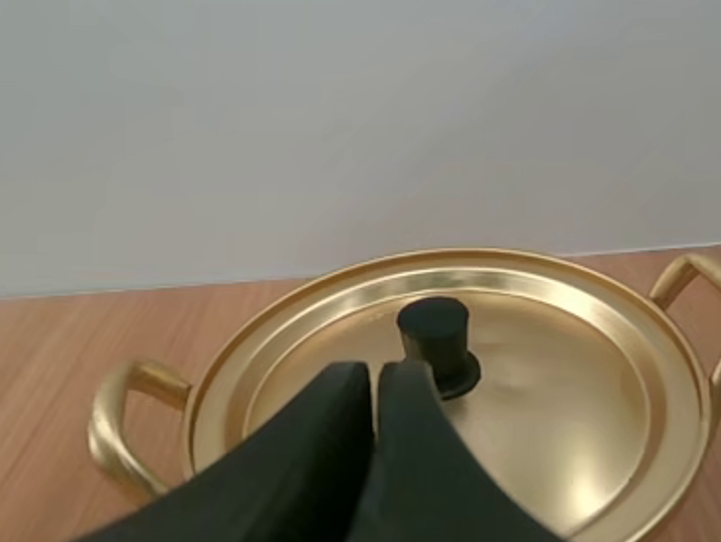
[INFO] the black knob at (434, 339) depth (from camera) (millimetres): 242
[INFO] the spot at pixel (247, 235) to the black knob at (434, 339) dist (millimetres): 228
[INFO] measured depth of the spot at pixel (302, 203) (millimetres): 435
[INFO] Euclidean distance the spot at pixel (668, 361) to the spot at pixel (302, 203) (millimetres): 241
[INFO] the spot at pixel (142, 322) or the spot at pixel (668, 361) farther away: spot at pixel (142, 322)
